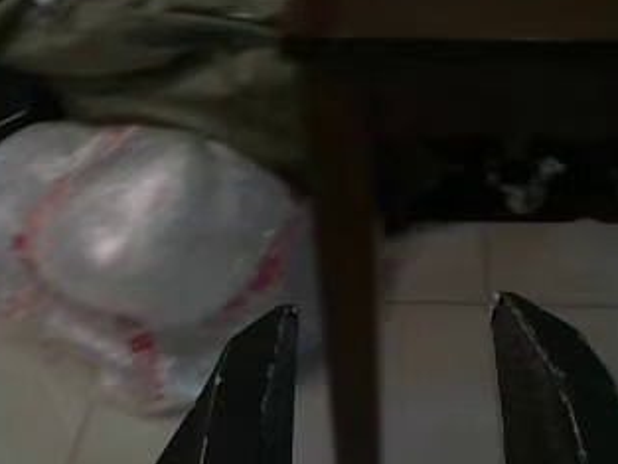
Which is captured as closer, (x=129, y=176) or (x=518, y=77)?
(x=518, y=77)

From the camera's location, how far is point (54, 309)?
3.481 ft

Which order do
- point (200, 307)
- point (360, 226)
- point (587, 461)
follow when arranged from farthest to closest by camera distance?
point (200, 307), point (360, 226), point (587, 461)

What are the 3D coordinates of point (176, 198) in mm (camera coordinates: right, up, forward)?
(-159, 40, 973)

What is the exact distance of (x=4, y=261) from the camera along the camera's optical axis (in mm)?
1052

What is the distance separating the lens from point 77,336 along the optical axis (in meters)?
1.067

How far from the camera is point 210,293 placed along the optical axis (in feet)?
3.237

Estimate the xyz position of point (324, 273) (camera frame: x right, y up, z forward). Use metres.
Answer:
(0.011, -0.028, 0.546)

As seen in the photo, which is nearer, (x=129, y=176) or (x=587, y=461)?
(x=587, y=461)

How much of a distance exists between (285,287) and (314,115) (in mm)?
627

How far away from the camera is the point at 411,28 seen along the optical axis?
403 mm

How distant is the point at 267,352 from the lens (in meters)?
0.095

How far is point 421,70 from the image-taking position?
41.0 cm

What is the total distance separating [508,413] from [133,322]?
93.7 cm

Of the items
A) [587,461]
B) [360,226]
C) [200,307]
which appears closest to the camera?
[587,461]

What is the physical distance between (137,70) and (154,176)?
0.170 m

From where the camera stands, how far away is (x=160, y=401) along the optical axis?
1.045 m

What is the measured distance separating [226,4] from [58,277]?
1.344ft

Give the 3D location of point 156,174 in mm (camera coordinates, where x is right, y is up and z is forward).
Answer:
(-186, 70, 990)

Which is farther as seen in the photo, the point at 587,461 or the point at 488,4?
the point at 488,4

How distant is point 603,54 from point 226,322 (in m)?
0.711

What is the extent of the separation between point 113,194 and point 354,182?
0.572m

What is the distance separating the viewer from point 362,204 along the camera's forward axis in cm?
49.1
